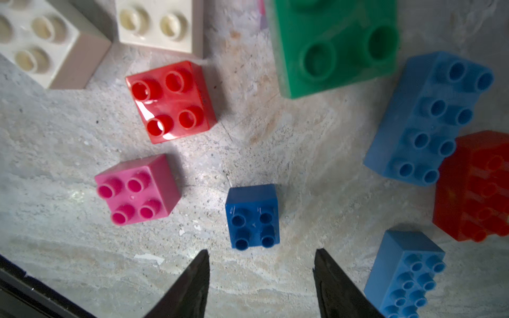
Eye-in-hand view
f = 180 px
[request] By how much, and which way, is the small blue square off to the side of the gripper? In m, please.
[reply] 0.005 left
[request] In the hand cam, gripper up or down to aim squarely at the small blue square?
[reply] up
[request] Along the gripper's forward direction, how far do the fingertips have left to the small blue square? In m, please. Number only.
[reply] 0.018
